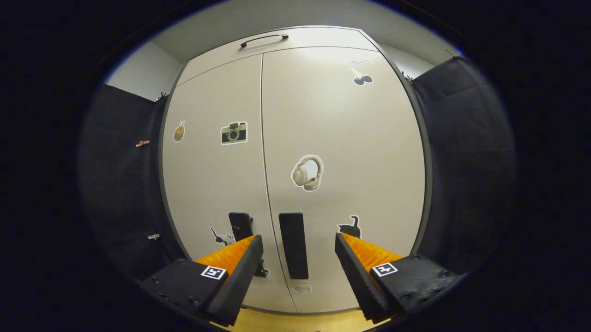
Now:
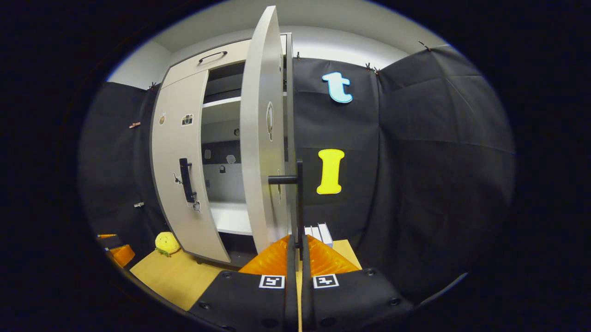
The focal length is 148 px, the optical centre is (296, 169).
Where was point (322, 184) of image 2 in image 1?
hidden
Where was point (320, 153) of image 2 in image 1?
hidden
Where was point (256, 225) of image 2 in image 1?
moved
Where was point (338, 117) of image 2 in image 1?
hidden
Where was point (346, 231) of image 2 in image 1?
hidden
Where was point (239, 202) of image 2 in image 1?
hidden
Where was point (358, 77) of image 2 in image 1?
hidden
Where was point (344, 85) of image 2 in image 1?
hidden
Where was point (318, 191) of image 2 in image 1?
hidden
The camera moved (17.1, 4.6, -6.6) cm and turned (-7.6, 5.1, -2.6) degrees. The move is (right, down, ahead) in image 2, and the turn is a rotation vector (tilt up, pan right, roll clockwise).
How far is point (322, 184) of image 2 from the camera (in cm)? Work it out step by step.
Same point in image 1: hidden, so can't triangulate
Depth by eye ≈ 81.1 cm
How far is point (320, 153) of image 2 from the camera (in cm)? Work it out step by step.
Same point in image 1: hidden, so can't triangulate
Depth by eye ≈ 77.4 cm
